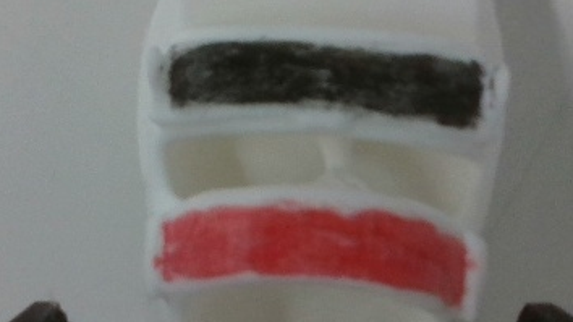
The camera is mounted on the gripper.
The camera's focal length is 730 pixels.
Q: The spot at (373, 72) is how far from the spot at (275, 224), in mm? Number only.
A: 19
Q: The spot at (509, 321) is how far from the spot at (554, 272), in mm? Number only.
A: 12
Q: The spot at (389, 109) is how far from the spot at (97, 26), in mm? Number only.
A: 66
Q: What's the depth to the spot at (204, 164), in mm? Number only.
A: 80
